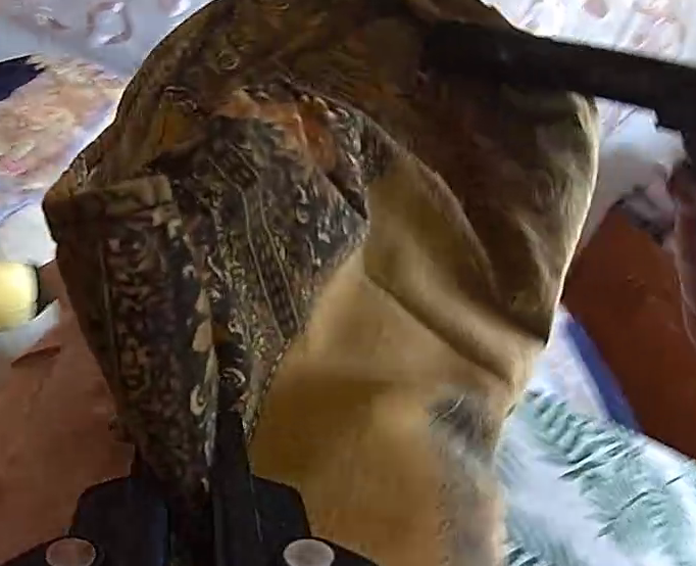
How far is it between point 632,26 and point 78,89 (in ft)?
5.818

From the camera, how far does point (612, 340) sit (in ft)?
6.423

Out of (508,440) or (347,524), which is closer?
(347,524)

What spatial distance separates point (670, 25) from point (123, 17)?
1832mm

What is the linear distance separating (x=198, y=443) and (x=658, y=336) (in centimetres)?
195.4

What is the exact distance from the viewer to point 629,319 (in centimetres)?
192.4

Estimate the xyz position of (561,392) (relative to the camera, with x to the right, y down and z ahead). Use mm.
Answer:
(430, 210, 1185)

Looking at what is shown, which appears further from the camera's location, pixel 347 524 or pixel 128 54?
pixel 128 54

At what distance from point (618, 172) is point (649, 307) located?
513 millimetres

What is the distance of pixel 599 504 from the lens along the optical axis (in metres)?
0.341

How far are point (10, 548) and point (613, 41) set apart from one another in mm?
2200

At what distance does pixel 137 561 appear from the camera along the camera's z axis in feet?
0.250

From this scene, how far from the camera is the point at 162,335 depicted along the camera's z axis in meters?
0.102

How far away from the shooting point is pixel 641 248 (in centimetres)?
198.0

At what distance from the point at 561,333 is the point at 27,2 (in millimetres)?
1780

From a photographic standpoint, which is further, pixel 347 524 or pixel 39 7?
pixel 39 7

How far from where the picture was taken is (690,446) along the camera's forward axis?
1507 mm

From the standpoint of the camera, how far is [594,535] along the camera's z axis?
0.311 m

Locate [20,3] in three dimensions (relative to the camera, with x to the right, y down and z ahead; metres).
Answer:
(-0.963, -0.878, 1.614)

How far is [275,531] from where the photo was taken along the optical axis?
0.287 feet

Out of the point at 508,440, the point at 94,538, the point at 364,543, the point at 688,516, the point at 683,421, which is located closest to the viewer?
the point at 94,538

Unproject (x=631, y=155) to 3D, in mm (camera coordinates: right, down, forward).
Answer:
(1034, -435, 2065)

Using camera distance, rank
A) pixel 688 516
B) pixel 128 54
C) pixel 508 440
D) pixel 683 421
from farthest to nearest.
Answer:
pixel 128 54
pixel 683 421
pixel 688 516
pixel 508 440
